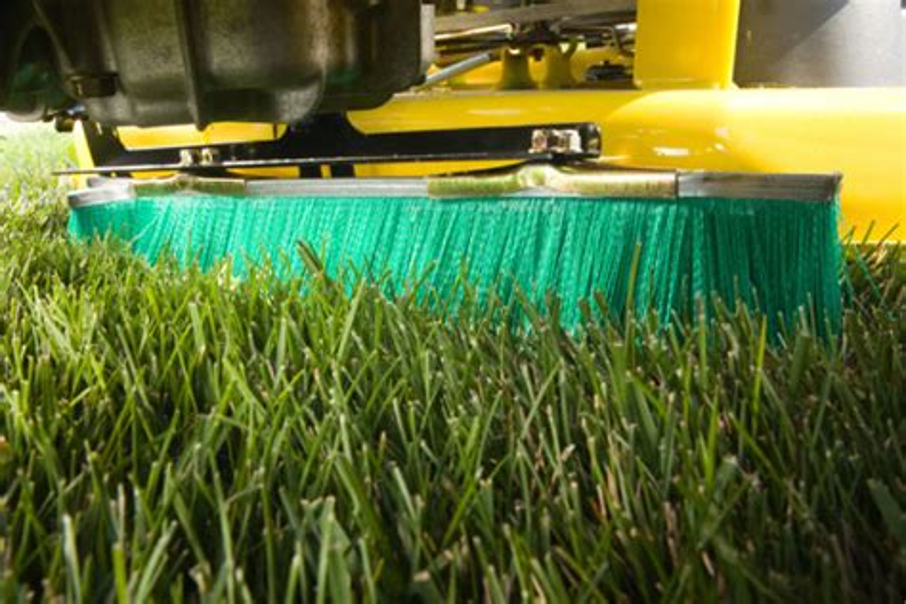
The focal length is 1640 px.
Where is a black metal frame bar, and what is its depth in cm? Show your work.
Pixel: (335, 150)
Opposite edges: (60, 172), (599, 142)
Span in the image = √((599 − 60)² + (172 − 142)²) = 540 px
Physical span ≈ 39.4 cm
Depth = focal length × physical span ÷ span in the image = 1640 × 39.4 ÷ 540 = 119.7 cm
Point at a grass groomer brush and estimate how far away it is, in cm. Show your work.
Pixel: (513, 236)
Opposite edges: (71, 213), (840, 253)
Span in the image = √((840 − 71)² + (253 − 213)²) = 770 px
Physical span ≈ 49.9 cm
Depth = focal length × physical span ÷ span in the image = 1640 × 49.9 ÷ 770 = 106.3 cm
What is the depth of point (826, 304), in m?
0.984
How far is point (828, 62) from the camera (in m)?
1.189
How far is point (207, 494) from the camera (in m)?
0.734
